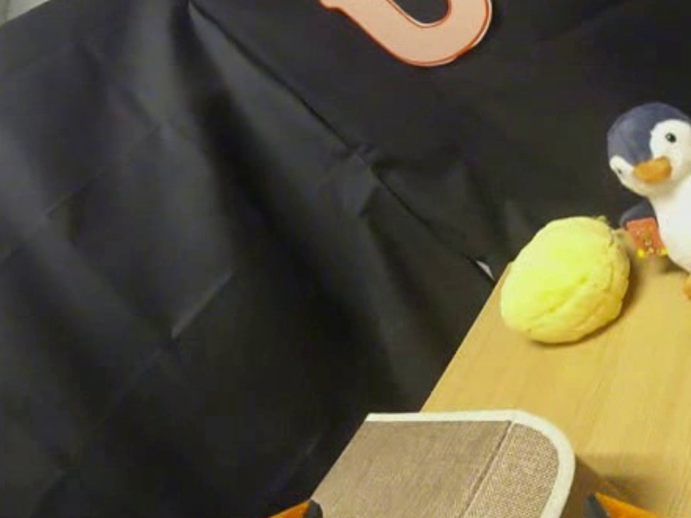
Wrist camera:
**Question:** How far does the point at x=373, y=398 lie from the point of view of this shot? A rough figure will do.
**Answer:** Roughly 1016 millimetres from the viewpoint.

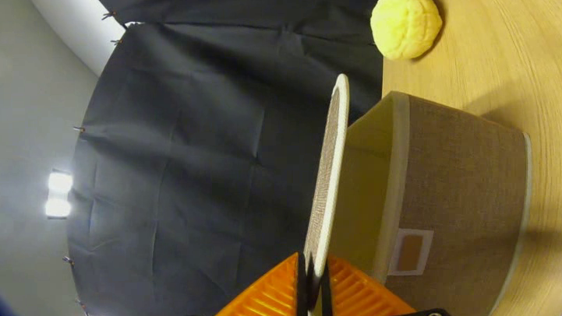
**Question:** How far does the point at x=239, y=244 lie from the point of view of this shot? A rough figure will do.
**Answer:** Roughly 873 millimetres from the viewpoint.

